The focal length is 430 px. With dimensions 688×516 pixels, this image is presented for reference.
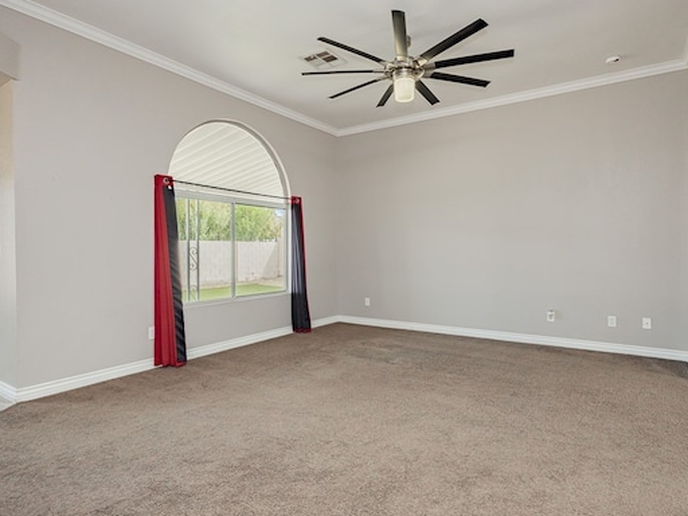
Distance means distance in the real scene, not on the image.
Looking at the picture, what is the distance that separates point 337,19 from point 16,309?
11.6 ft

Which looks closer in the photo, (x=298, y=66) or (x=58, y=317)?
(x=58, y=317)

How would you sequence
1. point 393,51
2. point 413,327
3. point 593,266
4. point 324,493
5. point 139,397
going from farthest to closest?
point 413,327 > point 593,266 > point 393,51 > point 139,397 > point 324,493

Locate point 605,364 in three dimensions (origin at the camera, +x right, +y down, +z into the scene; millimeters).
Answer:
(2686, 1100, 4452)

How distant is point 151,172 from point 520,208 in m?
4.38

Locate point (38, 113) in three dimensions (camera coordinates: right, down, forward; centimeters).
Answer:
(-249, -117, 349)

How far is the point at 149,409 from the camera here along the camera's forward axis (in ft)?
10.7

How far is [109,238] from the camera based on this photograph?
3983mm

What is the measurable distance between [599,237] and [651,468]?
3.29m

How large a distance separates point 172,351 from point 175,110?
99.7 inches

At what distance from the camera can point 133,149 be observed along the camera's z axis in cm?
419

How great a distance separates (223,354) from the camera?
4.98 metres

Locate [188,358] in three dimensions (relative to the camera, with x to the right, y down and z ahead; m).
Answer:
(-1.71, 1.10, 4.70)

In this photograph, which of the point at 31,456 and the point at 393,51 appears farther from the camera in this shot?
the point at 393,51

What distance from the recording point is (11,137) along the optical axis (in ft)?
11.1

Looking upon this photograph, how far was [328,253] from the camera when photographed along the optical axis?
6.96 metres

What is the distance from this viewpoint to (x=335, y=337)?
5.88 metres

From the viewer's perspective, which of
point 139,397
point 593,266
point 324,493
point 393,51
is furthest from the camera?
point 593,266

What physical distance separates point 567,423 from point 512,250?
297cm

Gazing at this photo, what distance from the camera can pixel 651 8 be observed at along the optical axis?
3.58m

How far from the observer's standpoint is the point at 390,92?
13.5ft

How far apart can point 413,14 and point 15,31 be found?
3.16m

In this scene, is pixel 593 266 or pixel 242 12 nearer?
pixel 242 12
